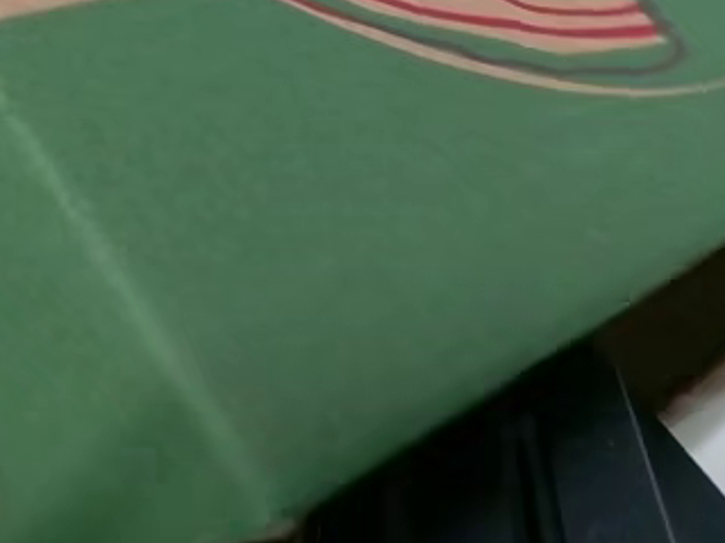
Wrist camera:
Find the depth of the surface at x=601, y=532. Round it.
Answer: From the lens, the surface at x=601, y=532 is about 6 centimeters away.
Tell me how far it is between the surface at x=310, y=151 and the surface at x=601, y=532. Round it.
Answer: The actual distance between the surface at x=310, y=151 and the surface at x=601, y=532 is close to 3 centimeters.
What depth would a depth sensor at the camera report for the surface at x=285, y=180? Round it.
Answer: The camera is separated from the surface at x=285, y=180 by 6 centimeters.
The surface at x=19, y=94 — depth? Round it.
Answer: The camera is separated from the surface at x=19, y=94 by 6 centimeters.
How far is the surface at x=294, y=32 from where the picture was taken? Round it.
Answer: The surface at x=294, y=32 appears at a camera distance of 7 centimeters.
